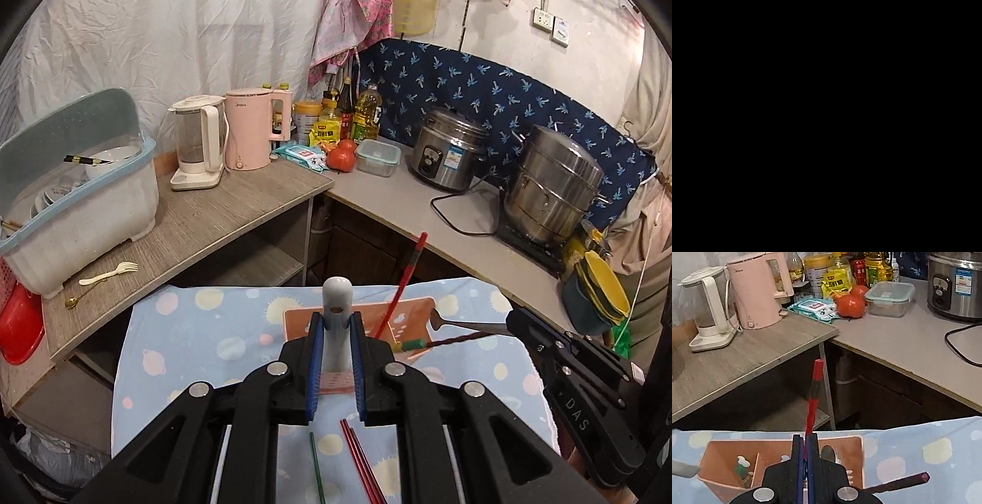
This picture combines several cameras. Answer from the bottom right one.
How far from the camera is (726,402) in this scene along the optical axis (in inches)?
41.08

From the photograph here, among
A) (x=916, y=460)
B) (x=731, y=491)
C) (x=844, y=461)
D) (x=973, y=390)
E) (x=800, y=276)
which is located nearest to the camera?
(x=731, y=491)

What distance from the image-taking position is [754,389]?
1.099 metres

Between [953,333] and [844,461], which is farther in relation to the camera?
[953,333]

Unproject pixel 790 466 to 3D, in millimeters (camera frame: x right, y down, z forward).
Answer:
(-13, 34, 95)

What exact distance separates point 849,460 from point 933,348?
44.6cm

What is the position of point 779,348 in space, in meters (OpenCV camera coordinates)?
(-0.125, -0.078, 0.669)

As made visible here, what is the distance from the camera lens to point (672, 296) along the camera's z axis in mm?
724

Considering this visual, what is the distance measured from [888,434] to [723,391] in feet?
1.211

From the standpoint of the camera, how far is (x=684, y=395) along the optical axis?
547mm

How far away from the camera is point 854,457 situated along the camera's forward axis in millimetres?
293

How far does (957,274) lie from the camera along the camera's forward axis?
634mm

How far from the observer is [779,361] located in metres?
0.633

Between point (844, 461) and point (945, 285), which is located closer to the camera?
point (844, 461)

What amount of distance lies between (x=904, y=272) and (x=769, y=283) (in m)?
0.736

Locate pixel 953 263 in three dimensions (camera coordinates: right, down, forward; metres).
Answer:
(0.364, -0.323, 0.627)

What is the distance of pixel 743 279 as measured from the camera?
2.302 ft

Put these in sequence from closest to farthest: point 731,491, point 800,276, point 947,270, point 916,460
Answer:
point 731,491
point 916,460
point 947,270
point 800,276

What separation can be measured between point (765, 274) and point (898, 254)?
730 millimetres

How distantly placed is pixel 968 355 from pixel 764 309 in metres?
0.599

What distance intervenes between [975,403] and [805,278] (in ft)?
2.511

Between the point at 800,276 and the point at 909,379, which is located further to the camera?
the point at 800,276

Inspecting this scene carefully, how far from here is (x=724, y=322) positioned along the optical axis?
0.692 metres
